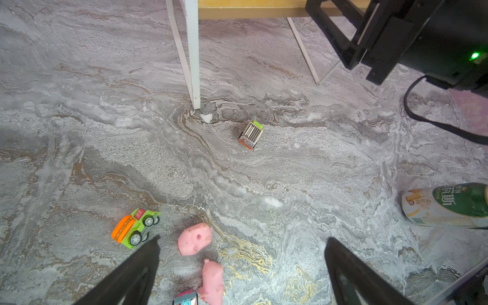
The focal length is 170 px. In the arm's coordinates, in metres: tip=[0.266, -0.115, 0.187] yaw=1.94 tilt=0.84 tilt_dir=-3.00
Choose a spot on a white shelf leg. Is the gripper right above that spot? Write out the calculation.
White shelf leg: pixel (194, 65)
Spot straight below the gripper: (213, 226)
Offset right in the picture ≈ -0.042 m
Offset up in the picture ≈ 0.182 m
Picture right, in the arm's axes = (cos(yaw), sin(yaw)) = (cos(1.94), sin(1.94)) = (-0.361, 0.933)
Picture up, in the arm's axes = (-sin(yaw), cos(yaw)) = (-0.933, -0.361)
Move = offset right × picture right + offset up × picture up = -0.042 × (-0.361, 0.933) + 0.182 × (-0.933, -0.361) = (-0.155, -0.105) m
Goal = tip + move = (0.266, -0.115) + (-0.155, -0.105) = (0.111, -0.220) m
Distance to move = √((-0.155)² + (-0.105)²) = 0.187 m
Lined up (within 0.02 m)? 0.187 ≥ 0.02, so no
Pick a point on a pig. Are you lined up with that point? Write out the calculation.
Pig: pixel (194, 239)
Spot straight below the gripper: (213, 226)
Offset right in the picture ≈ -0.026 m
Offset up in the picture ≈ -0.011 m
Picture right, in the arm's axes = (cos(yaw), sin(yaw)) = (cos(1.94), sin(1.94)) = (-0.361, 0.933)
Picture up, in the arm's axes = (-sin(yaw), cos(yaw)) = (-0.933, -0.361)
Move = offset right × picture right + offset up × picture up = -0.026 × (-0.361, 0.933) + (-0.011) × (-0.933, -0.361) = (0.020, -0.020) m
Goal = tip + move = (0.266, -0.115) + (0.020, -0.020) = (0.286, -0.135) m
Distance to move = √(0.020² + (-0.020)²) = 0.028 m
Lined up (within 0.02 m)? 0.028 ≥ 0.02, so no
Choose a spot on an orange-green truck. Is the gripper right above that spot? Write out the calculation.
Orange-green truck: pixel (134, 228)
Spot straight below the gripper: (213, 226)
Offset right in the picture ≈ -0.099 m
Offset up in the picture ≈ 0.001 m
Picture right, in the arm's axes = (cos(yaw), sin(yaw)) = (cos(1.94), sin(1.94)) = (-0.361, 0.933)
Picture up, in the arm's axes = (-sin(yaw), cos(yaw)) = (-0.933, -0.361)
Move = offset right × picture right + offset up × picture up = -0.099 × (-0.361, 0.933) + 0.001 × (-0.933, -0.361) = (0.035, -0.093) m
Goal = tip + move = (0.266, -0.115) + (0.035, -0.093) = (0.301, -0.208) m
Distance to move = √(0.035² + (-0.093)²) = 0.099 m
Lined up (within 0.02 m)? 0.099 ≥ 0.02, so no
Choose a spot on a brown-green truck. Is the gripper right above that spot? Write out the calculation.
Brown-green truck: pixel (250, 134)
Spot straight below the gripper: (213, 226)
Offset right in the picture ≈ 0.050 m
Offset up in the picture ≈ 0.131 m
Picture right, in the arm's axes = (cos(yaw), sin(yaw)) = (cos(1.94), sin(1.94)) = (-0.361, 0.933)
Picture up, in the arm's axes = (-sin(yaw), cos(yaw)) = (-0.933, -0.361)
Move = offset right × picture right + offset up × picture up = 0.050 × (-0.361, 0.933) + 0.131 × (-0.933, -0.361) = (-0.140, -0.001) m
Goal = tip + move = (0.266, -0.115) + (-0.140, -0.001) = (0.126, -0.116) m
Distance to move = √((-0.140)² + (-0.001)²) = 0.140 m
Lined up (within 0.02 m)? 0.140 ≥ 0.02, so no
